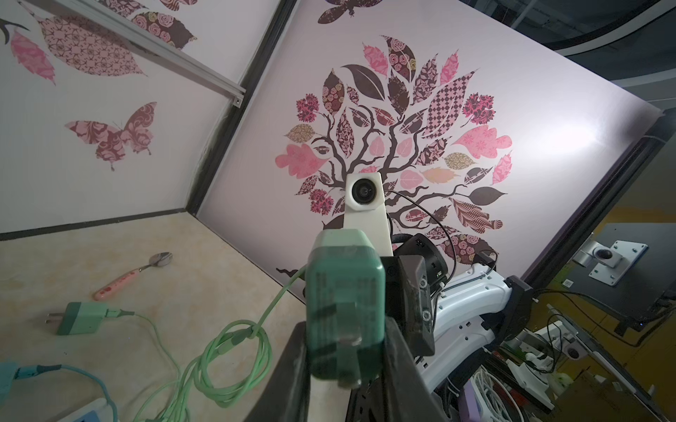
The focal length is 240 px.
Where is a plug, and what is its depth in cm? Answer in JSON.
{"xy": [83, 315], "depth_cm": 36.3}
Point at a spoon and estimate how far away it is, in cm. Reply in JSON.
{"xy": [158, 260], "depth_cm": 56.4}
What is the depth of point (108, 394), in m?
0.34
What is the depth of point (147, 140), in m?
0.64
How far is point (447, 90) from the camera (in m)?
0.71
